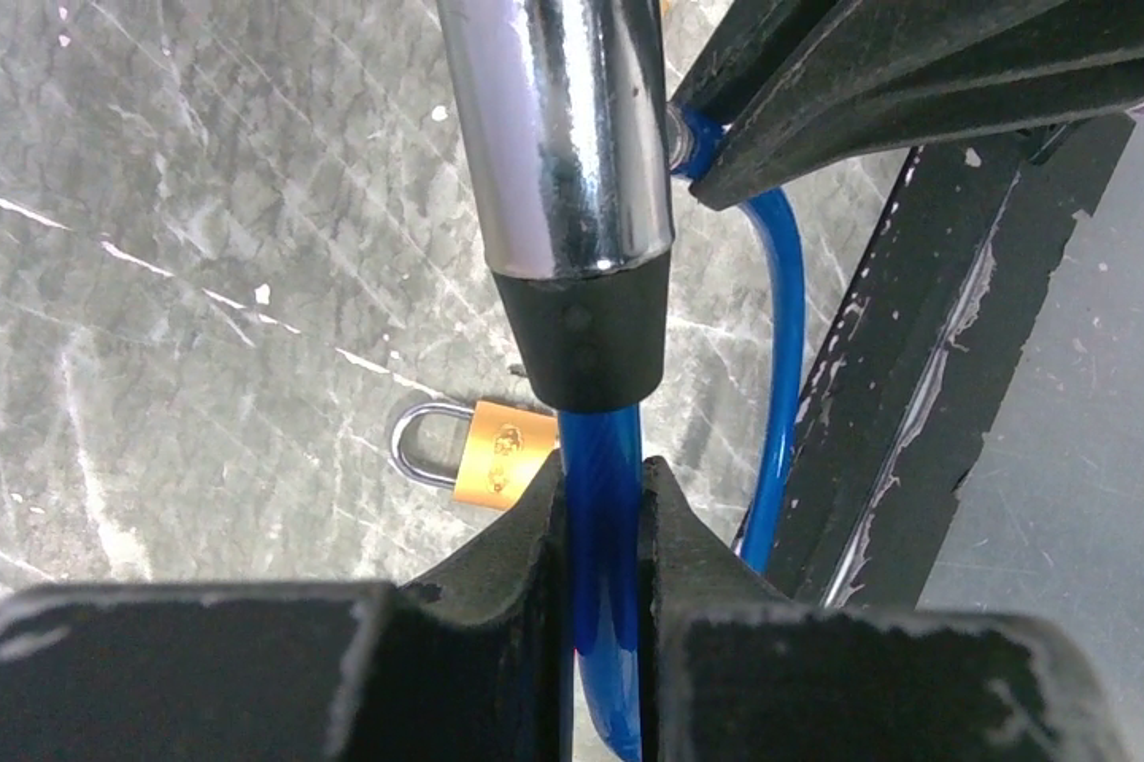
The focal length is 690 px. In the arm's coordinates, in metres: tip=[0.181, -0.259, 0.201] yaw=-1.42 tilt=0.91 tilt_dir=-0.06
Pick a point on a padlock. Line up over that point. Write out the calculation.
Padlock: pixel (514, 435)
Going straight down, the gripper lands at: (531, 418)
Offset right in the picture ≈ -0.008 m
Offset up in the picture ≈ -0.008 m
Picture right, in the arm's axes = (cos(yaw), sin(yaw)) = (cos(-1.42), sin(-1.42)) = (0.150, -0.989)
Picture up, in the arm's axes = (-sin(yaw), cos(yaw)) = (0.989, 0.150)
Move = offset right × picture right + offset up × picture up = -0.008 × (0.150, -0.989) + (-0.008) × (0.989, 0.150) = (-0.009, 0.007) m
Goal = tip + move = (0.181, -0.259) + (-0.009, 0.007) = (0.172, -0.252) m
Length of the move = √((-0.009)² + 0.007²) = 0.011 m
Already lined up (within 0.02 m)? 0.011 < 0.02, so yes
